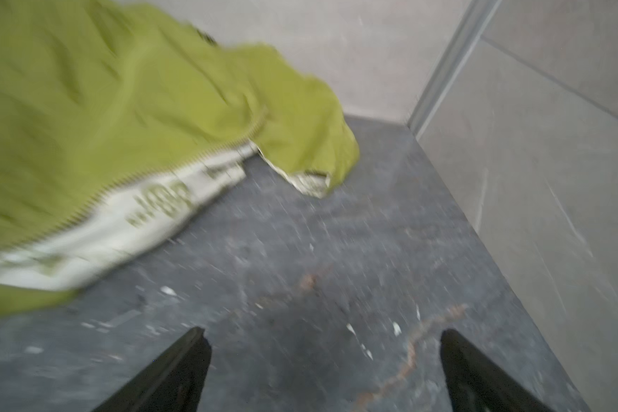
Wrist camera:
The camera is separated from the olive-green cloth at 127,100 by 22.9cm.
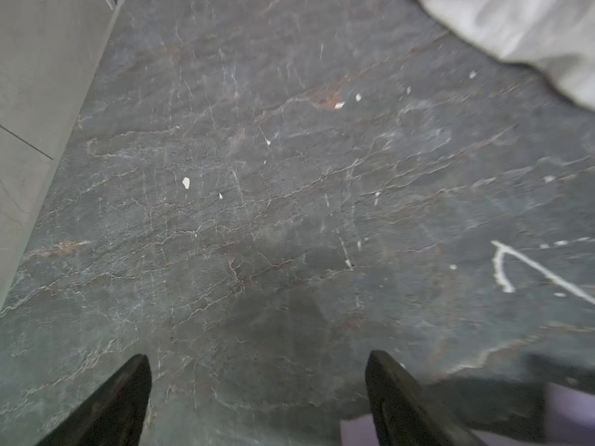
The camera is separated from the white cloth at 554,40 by 15.0cm.
